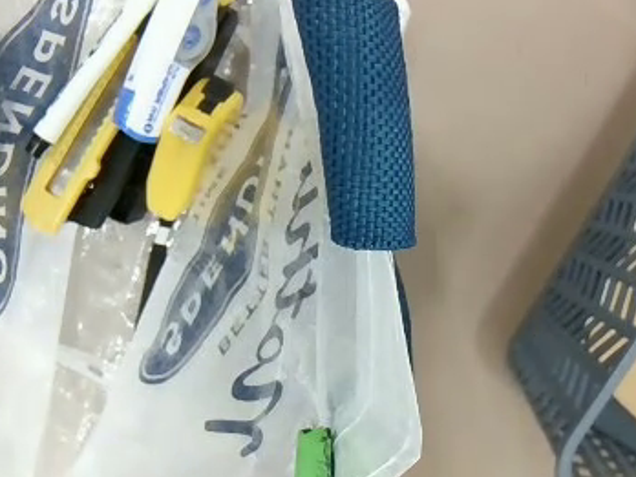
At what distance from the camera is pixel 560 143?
29.5 cm

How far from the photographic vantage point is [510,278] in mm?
306

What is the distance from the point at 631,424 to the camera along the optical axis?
301mm

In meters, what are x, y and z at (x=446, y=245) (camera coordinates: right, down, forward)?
(0.060, 0.003, 0.302)

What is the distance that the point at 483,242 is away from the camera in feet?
0.994

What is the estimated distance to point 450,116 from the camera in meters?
0.294

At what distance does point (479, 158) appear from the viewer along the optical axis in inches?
11.70

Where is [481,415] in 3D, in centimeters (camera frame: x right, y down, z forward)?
(8.1, 8.7, 31.1)

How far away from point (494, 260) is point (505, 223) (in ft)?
0.059

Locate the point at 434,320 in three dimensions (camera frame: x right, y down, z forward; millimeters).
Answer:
(55, 38, 306)

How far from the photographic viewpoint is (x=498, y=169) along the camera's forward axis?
0.298m

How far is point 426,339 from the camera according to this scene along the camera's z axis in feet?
1.004

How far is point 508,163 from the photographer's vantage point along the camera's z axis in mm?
297
